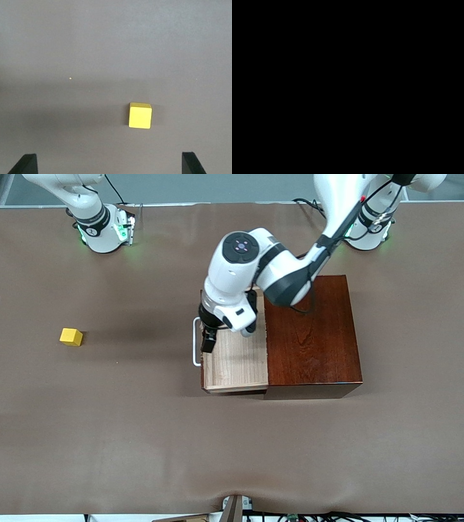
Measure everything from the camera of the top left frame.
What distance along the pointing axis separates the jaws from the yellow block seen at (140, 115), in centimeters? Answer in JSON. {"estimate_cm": 39}
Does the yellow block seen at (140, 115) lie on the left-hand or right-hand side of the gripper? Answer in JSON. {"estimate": "right"}
